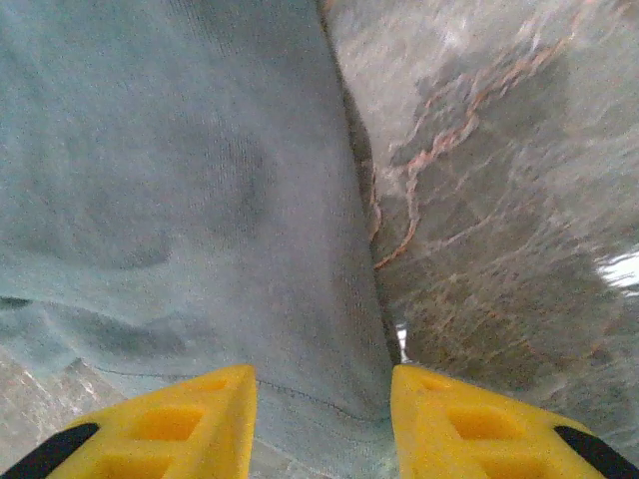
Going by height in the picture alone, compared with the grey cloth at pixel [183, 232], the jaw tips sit lower.
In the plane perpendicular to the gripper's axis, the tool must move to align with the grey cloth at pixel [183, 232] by 3.9 centimetres left and 2.7 centimetres up.
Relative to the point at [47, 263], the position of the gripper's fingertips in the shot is lower.
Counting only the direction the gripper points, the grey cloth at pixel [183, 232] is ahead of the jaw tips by 2.8 centimetres.
